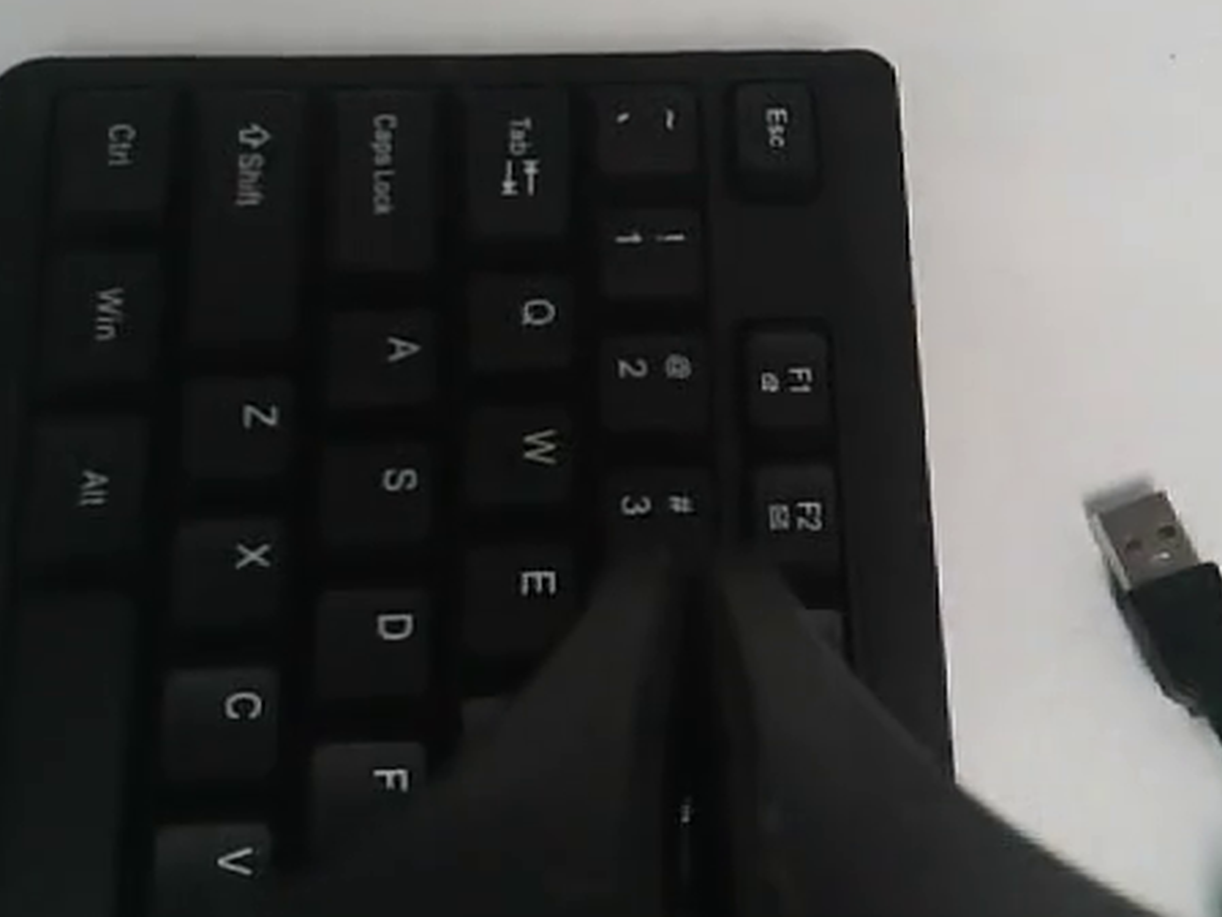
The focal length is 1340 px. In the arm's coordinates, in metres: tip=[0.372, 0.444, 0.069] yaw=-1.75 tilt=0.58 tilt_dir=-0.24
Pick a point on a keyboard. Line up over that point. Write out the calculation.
Keyboard: pixel (322, 357)
Spot straight below the gripper: (648, 684)
Gap right in the image: about -0.047 m
Gap up in the image: about 0.044 m
Image right, in the arm's axes = (cos(yaw), sin(yaw)) = (cos(-1.75), sin(-1.75)) = (-0.178, -0.984)
Image up, in the arm's axes = (-sin(yaw), cos(yaw)) = (0.984, -0.178)
Move = gap right * image right + gap up * image up = -0.047 * (-0.178, -0.984) + 0.044 * (0.984, -0.178) = (0.052, 0.038) m
Goal = tip + move = (0.372, 0.444) + (0.052, 0.038) = (0.424, 0.482) m
Length of the move = sqrt(0.052^2 + 0.038^2) = 0.064 m
Lined up before the move (within 0.02 m)? 0.064 >= 0.02, so no
